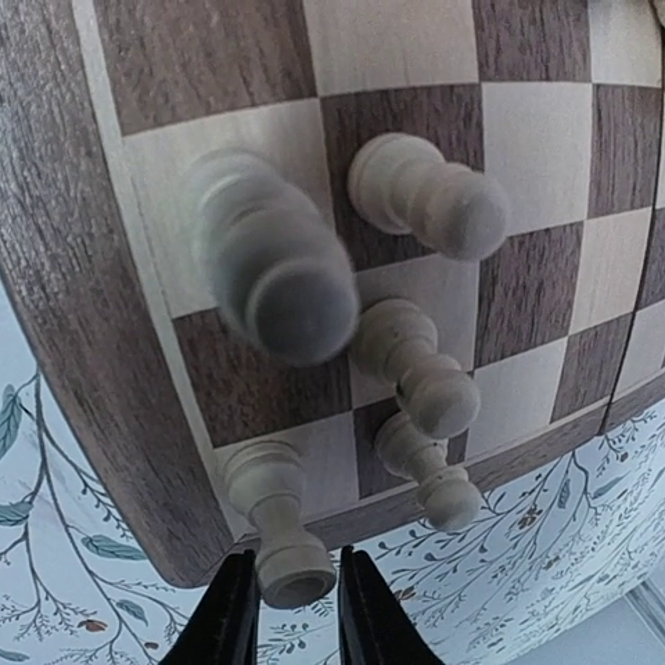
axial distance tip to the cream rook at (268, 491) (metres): 0.006
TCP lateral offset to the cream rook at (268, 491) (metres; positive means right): -0.006
